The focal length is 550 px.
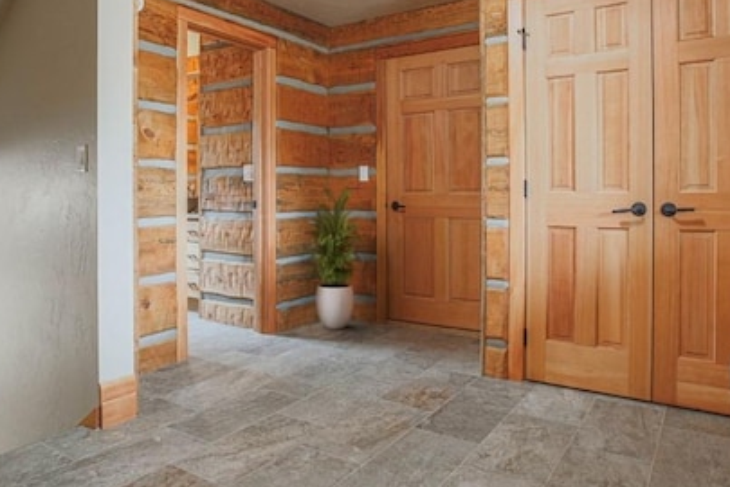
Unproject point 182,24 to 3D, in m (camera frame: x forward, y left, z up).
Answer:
(3.20, 1.11, 1.34)

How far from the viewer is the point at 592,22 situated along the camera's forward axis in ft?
8.77

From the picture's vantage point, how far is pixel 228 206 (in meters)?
4.26

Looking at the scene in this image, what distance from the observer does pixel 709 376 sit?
2.60 meters

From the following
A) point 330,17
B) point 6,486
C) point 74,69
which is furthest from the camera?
point 330,17

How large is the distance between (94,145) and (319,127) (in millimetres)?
2353

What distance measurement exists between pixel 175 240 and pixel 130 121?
1.03 metres

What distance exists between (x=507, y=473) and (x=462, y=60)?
2.83 metres

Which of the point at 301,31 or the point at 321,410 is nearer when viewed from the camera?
the point at 321,410

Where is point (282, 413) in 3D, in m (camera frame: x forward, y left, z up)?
(2.60, 0.39, -0.77)

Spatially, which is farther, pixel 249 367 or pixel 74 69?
pixel 249 367

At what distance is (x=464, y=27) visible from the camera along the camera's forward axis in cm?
384

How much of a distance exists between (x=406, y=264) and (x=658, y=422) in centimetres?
212

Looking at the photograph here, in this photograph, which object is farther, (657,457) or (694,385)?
(694,385)

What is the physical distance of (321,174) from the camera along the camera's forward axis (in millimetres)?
4444

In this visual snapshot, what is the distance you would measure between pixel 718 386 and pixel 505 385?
942 millimetres

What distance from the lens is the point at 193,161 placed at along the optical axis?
5.76 m

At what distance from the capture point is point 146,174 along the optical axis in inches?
119

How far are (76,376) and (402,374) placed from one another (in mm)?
1659

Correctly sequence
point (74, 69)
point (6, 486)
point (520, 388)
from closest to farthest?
point (6, 486) → point (74, 69) → point (520, 388)

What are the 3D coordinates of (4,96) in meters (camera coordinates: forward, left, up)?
(2.62, 1.80, 0.73)

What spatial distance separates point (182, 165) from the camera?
3238mm

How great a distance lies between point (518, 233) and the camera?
2.94 m
